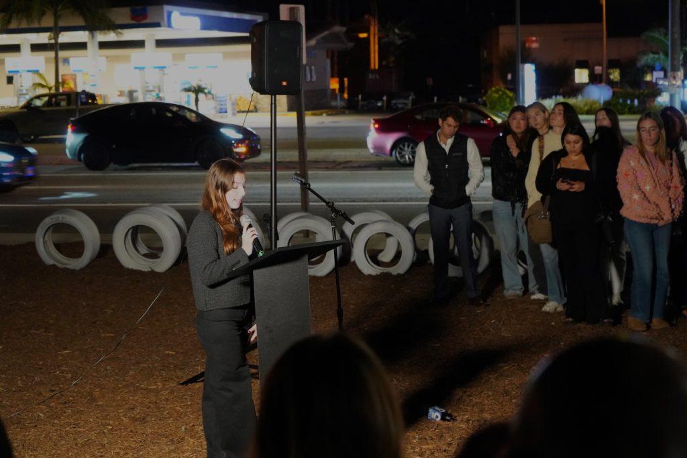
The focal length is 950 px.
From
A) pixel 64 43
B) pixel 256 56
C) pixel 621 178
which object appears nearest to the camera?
pixel 256 56

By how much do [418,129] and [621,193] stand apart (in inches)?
594

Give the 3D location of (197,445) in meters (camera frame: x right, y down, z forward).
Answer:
(-0.87, 1.29, 5.64)

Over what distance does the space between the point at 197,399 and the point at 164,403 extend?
8.7 inches

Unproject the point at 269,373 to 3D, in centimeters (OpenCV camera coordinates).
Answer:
(-15, 29, 191)

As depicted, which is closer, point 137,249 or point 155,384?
point 155,384

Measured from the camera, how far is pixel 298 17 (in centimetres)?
1066

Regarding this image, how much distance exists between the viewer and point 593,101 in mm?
42656

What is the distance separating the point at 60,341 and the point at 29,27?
1847 inches

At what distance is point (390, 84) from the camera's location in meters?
71.4

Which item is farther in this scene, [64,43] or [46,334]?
[64,43]

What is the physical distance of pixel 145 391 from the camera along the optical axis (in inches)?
261

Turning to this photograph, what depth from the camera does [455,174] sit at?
27.7ft

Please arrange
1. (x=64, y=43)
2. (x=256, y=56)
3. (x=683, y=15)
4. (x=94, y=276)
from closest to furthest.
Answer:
(x=256, y=56)
(x=94, y=276)
(x=683, y=15)
(x=64, y=43)

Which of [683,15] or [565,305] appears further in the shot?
[683,15]

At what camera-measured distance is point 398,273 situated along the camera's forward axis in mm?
9891

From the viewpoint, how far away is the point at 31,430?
5.95 meters

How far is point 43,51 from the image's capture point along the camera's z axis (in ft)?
199

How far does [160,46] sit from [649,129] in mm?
55160

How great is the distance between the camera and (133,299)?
9234mm

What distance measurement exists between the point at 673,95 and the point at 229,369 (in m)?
18.1

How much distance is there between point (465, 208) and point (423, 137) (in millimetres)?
13959

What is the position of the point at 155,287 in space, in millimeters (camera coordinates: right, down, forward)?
(-1912, 592, 9641)
